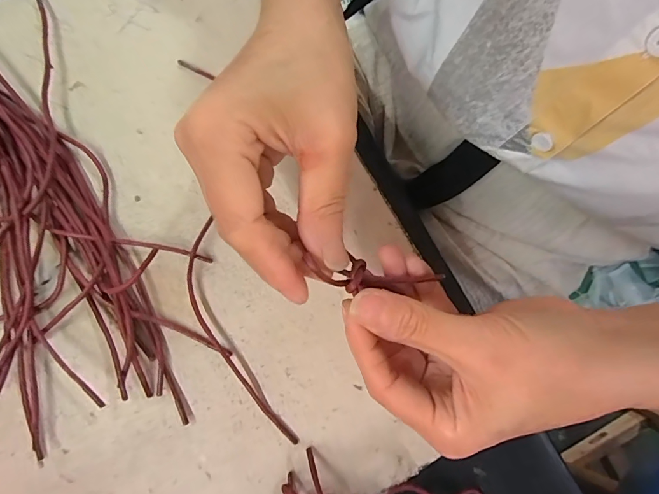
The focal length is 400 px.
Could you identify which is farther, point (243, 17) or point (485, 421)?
point (243, 17)

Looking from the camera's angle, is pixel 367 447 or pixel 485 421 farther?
pixel 367 447

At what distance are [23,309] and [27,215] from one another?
2.15 inches

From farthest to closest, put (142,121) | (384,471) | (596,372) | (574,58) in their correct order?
1. (142,121)
2. (384,471)
3. (574,58)
4. (596,372)

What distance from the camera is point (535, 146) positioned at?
246mm

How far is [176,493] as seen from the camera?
0.728 feet

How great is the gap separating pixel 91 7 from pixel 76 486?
11.77 inches

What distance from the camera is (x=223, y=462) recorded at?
0.738 ft

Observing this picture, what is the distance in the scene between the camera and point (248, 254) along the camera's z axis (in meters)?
0.15

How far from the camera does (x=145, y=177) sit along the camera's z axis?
255mm

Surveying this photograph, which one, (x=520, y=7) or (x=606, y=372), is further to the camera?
(x=520, y=7)

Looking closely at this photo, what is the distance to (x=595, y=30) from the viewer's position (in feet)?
0.63

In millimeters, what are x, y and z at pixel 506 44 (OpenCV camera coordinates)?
(94, -108, 216)

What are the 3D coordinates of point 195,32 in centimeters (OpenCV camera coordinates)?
(-9.2, -14.7, 27.7)

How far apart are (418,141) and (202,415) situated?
27.2cm

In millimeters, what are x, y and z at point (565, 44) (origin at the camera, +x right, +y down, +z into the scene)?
(118, -101, 202)

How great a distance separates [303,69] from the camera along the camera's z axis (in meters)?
0.16

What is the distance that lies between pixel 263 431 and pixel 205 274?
9.7 centimetres

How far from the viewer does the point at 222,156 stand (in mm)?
144

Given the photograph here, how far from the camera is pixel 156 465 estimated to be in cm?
22.4

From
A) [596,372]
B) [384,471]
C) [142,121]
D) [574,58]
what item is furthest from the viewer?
[142,121]

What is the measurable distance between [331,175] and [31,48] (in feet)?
0.81

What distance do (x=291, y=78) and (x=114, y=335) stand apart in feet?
0.59
